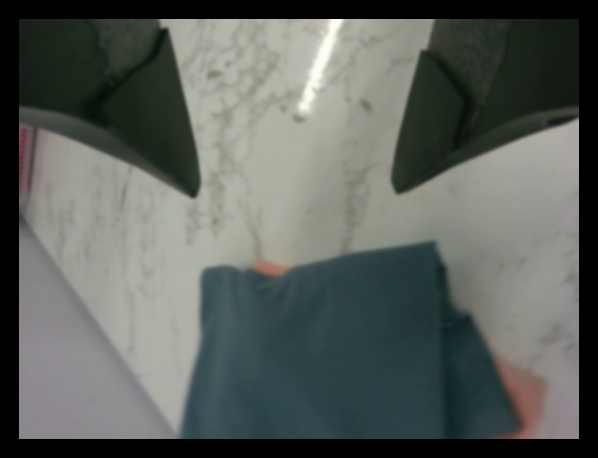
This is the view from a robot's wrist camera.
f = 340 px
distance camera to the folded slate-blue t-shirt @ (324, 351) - 22.3 centimeters
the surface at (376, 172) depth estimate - 25.6 centimeters
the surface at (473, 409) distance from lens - 20.4 centimeters
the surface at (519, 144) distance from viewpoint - 20.2 centimeters
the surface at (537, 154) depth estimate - 19.8 centimeters
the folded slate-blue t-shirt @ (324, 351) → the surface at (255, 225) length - 14.7 centimeters
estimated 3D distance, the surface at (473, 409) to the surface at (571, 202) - 13.3 centimeters
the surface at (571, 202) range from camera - 19.0 centimeters
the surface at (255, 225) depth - 33.0 centimeters
